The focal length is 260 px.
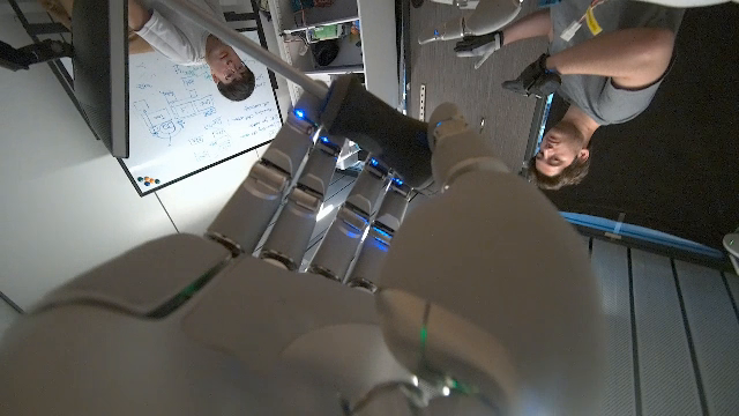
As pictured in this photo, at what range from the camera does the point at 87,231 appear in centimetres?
177.2

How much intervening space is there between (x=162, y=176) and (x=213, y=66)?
926mm

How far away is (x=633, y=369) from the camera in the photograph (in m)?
1.254

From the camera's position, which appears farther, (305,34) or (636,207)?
(305,34)

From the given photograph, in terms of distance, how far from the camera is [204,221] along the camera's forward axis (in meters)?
2.332

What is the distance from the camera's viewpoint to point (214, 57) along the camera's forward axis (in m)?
1.294

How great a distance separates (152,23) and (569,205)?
265.0 centimetres

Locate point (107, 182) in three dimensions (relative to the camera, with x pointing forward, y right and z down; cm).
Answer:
(177.5, -177.7, -20.7)

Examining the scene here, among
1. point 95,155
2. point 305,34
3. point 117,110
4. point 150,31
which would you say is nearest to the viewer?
point 117,110

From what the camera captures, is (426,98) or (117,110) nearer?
(117,110)

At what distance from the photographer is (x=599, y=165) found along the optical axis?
170.4 cm

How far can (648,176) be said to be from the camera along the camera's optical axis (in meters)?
1.592

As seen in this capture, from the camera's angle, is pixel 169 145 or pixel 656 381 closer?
pixel 656 381

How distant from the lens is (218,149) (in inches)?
79.39

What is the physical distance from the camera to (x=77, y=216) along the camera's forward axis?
5.635 ft

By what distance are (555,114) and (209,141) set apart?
97.66 inches

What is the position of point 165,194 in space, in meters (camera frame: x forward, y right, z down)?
(2.038, -1.581, -0.144)

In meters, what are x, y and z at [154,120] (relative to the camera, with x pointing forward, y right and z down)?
(1.666, -1.367, -0.562)

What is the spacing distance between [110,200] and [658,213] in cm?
370.2

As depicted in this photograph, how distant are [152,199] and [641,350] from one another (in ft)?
10.605

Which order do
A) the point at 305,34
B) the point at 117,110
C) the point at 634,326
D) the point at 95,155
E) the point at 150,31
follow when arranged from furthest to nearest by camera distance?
the point at 305,34
the point at 95,155
the point at 634,326
the point at 150,31
the point at 117,110

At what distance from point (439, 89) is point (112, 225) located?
2625mm

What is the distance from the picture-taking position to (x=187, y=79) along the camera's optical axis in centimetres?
171.8
